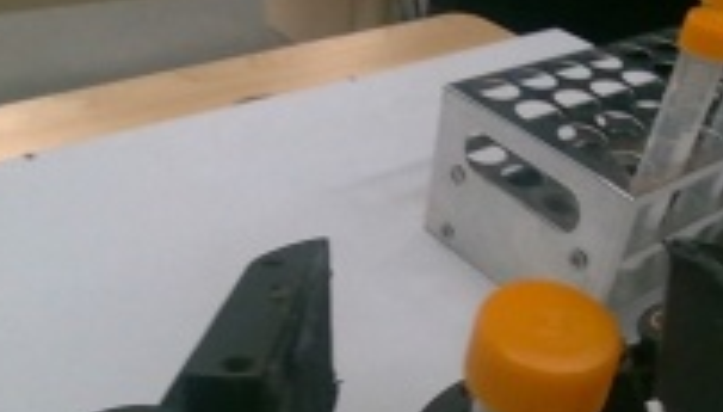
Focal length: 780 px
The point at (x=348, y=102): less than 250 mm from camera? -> no
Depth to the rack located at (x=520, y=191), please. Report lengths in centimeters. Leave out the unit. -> 32.1
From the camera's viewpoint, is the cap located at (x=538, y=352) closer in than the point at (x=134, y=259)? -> yes
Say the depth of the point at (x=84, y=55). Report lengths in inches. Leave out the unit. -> 86.0
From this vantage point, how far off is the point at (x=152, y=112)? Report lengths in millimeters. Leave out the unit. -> 495
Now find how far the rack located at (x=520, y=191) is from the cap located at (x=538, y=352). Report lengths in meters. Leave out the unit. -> 0.218
